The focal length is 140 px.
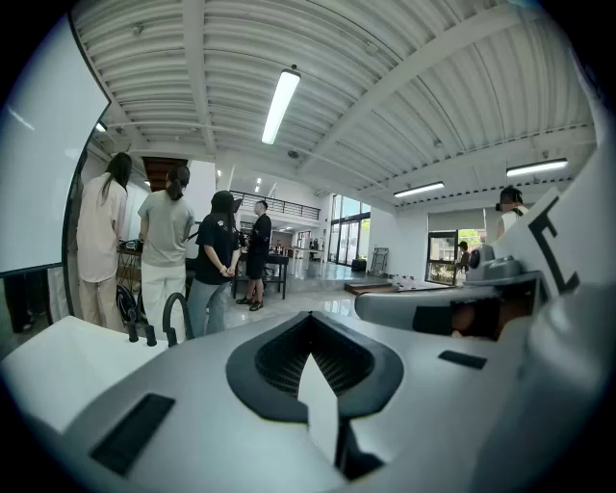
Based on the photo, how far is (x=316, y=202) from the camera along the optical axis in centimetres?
540.9

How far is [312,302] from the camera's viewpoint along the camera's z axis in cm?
263.4

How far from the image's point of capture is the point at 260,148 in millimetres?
2453

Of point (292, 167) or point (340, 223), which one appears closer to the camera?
point (292, 167)

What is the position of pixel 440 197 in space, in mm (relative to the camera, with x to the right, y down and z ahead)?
(3658, -1231, 3078)

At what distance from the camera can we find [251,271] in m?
2.09

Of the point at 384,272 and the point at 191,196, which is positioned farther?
the point at 384,272

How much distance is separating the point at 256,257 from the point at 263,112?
83.33 inches

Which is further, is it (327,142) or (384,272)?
(384,272)

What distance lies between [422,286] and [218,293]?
15.143 feet

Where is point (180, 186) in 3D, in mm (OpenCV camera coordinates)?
(-922, -411, 824)

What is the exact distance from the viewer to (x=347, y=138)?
194.0 centimetres

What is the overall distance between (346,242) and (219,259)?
4.75 metres

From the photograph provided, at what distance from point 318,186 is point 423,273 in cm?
377.5

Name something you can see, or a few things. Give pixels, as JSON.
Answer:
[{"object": "ceiling lamps", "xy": [280, 96]}]

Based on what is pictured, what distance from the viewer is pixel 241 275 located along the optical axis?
252.5 cm

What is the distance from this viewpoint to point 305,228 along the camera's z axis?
5525 millimetres

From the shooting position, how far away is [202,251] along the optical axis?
1.04 metres
